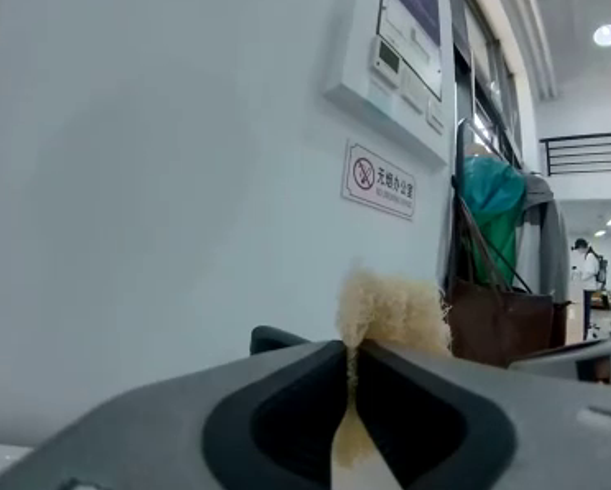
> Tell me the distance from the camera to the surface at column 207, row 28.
The surface at column 207, row 28 sits about 268 millimeters away.
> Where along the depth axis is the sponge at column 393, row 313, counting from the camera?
Depth: 115 millimeters.
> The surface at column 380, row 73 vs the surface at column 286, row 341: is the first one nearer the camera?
no
